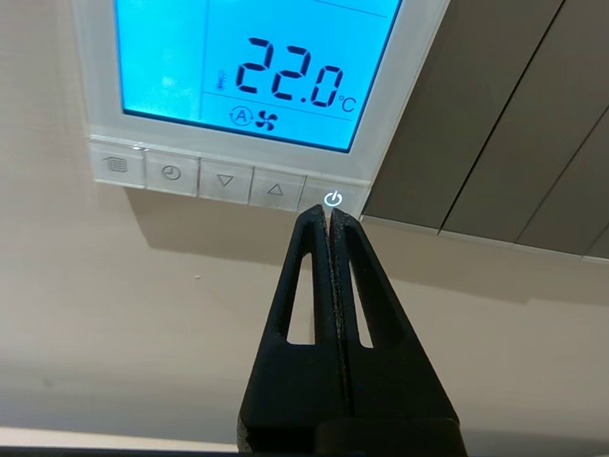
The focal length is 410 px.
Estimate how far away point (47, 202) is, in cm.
15.4
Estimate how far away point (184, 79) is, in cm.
10.5
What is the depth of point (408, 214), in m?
0.137
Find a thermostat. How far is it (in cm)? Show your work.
Pixel: (246, 91)
Edges: (86, 107), (403, 107)
Size in the image = 403 - 86 = 317 px
Physical size ~ 8.5 cm
Distance = focal length * physical size / size in the image = 410 * 8.5 / 317 = 11.0 cm
